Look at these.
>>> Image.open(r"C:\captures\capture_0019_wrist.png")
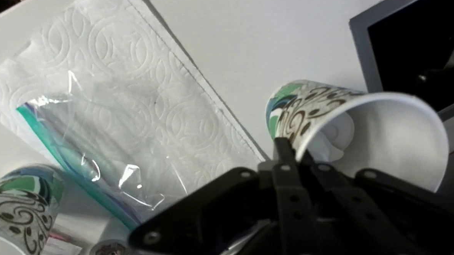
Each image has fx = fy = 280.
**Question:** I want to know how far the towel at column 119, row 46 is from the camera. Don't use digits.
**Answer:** Twenty-seven centimetres

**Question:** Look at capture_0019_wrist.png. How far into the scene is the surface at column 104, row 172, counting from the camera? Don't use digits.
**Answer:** Thirty-two centimetres

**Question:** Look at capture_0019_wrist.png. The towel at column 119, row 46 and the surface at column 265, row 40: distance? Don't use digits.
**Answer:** Fourteen centimetres

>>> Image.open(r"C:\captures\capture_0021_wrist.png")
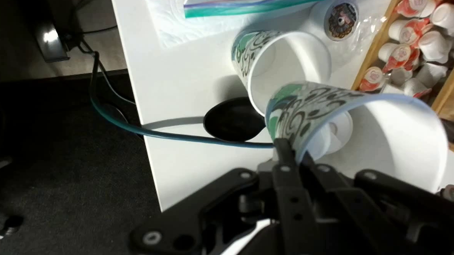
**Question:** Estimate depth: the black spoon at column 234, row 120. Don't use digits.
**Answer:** Thirty-eight centimetres

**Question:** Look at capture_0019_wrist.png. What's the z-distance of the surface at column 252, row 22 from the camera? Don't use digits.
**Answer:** Twenty-eight centimetres

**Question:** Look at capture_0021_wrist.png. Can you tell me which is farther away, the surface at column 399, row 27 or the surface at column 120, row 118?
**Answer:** The surface at column 120, row 118

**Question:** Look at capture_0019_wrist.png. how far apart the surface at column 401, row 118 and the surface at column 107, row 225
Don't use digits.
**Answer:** Thirty-three centimetres

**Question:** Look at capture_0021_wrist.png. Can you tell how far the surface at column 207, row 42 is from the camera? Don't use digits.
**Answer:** Thirty-five centimetres

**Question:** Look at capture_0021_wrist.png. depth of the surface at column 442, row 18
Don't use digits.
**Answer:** Thirty-five centimetres

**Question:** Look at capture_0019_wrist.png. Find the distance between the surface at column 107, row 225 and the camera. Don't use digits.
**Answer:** Thirty-four centimetres

